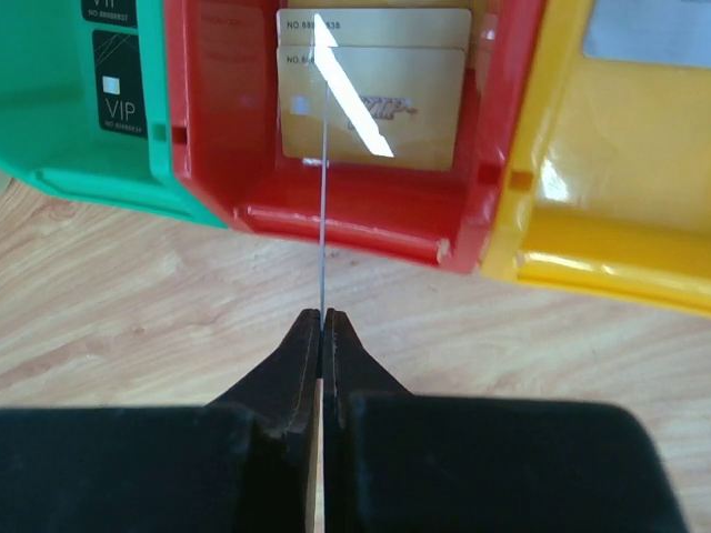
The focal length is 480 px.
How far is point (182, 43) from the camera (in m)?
0.163
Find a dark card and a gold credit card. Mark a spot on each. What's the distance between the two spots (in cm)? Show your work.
Dark card: pixel (120, 102), depth ≈ 26.7 cm
Gold credit card: pixel (399, 28), depth ≈ 20.3 cm
Offset across the image ≈ 14.7 cm
Depth offset = 26.7 - 20.3 = 6.4 cm
Straight-line distance = √(offset across the image² + depth offset²) = √(14.7² + 6.4²) = 16.0 cm
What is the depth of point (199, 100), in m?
0.176
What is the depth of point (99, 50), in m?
0.259
